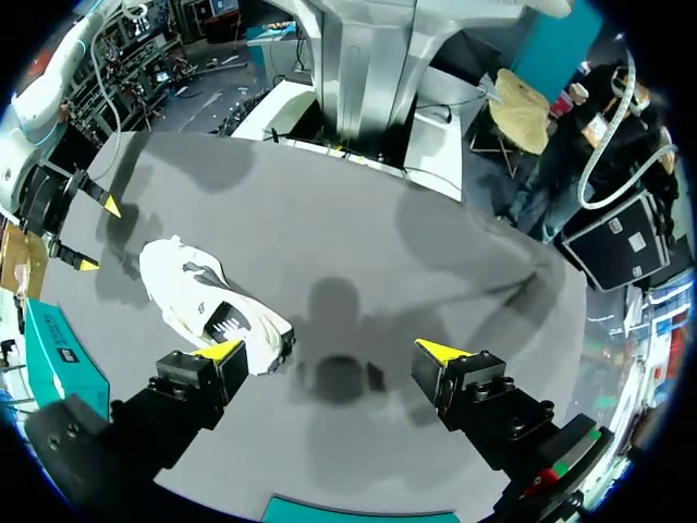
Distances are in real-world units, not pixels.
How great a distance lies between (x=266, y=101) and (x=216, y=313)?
88.6 cm

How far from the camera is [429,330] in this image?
32.0cm

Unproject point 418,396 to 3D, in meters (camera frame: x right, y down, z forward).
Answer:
(0.117, 0.203, 0.289)

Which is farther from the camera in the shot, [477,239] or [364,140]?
[364,140]

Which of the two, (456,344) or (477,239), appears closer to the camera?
(456,344)

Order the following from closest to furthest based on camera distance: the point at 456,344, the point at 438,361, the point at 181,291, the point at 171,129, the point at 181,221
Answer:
1. the point at 438,361
2. the point at 181,291
3. the point at 456,344
4. the point at 181,221
5. the point at 171,129

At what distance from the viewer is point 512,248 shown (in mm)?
369

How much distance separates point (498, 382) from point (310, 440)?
0.317m

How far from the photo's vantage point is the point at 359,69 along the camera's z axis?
17.19 inches

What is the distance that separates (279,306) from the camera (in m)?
0.321

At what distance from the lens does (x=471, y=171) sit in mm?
1403

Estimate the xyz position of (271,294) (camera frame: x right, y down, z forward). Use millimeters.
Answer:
(-101, 50, 326)

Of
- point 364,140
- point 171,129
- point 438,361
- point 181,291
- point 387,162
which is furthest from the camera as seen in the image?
point 171,129

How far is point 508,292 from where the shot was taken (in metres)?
0.342

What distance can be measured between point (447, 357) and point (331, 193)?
341 mm

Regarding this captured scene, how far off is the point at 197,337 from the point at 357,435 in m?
0.259

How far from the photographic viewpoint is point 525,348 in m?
0.312

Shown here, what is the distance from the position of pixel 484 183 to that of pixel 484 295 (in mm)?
1449

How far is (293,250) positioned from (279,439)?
29.7 centimetres

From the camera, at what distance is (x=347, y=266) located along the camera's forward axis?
1.127 ft

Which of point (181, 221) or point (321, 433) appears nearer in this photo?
point (321, 433)

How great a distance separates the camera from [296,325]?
1.032ft

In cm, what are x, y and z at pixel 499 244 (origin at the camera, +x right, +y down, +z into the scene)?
(30.7, -3.1, 36.9)
